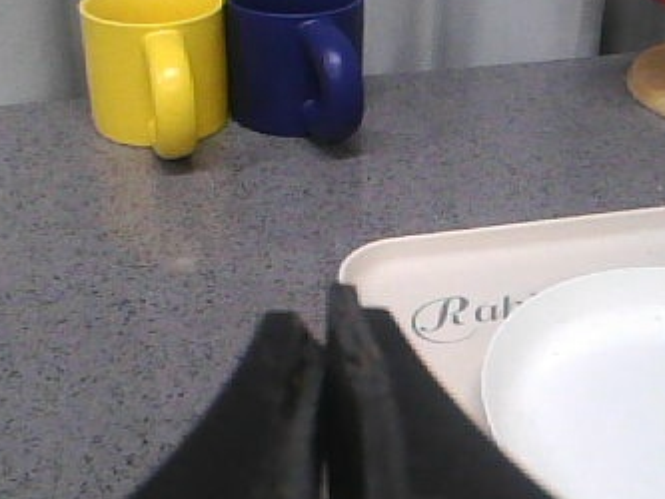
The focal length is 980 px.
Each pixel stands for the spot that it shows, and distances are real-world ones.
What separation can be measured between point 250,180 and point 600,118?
23.5cm

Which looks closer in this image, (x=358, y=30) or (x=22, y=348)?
(x=22, y=348)

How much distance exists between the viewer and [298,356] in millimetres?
107

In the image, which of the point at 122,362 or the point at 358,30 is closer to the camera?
the point at 122,362

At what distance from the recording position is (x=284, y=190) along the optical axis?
0.553 m

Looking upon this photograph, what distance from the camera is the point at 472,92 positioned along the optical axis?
66.8cm

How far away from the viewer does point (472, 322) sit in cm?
44.6

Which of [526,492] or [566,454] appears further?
[566,454]

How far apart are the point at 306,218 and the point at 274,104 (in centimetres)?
10.7

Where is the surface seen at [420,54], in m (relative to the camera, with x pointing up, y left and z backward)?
(0.142, -0.064, -0.706)

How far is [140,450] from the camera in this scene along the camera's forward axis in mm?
380

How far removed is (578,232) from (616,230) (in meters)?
0.021

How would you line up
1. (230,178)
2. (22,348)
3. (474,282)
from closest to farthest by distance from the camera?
1. (22,348)
2. (474,282)
3. (230,178)

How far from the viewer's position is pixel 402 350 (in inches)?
4.26

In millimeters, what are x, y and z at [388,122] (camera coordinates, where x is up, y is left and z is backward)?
(82, -36, -629)

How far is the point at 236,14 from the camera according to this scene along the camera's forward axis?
58.4 cm

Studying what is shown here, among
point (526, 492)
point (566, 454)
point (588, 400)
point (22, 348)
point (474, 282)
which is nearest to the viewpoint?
point (526, 492)

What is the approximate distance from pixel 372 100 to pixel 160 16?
5.98 inches

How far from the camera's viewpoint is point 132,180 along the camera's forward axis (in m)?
0.565

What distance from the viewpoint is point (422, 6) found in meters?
0.688

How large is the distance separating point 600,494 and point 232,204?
10.19 inches

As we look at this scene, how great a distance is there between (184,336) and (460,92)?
313 millimetres

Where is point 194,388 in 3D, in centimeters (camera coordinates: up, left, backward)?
(-5.6, 5.7, -40.9)
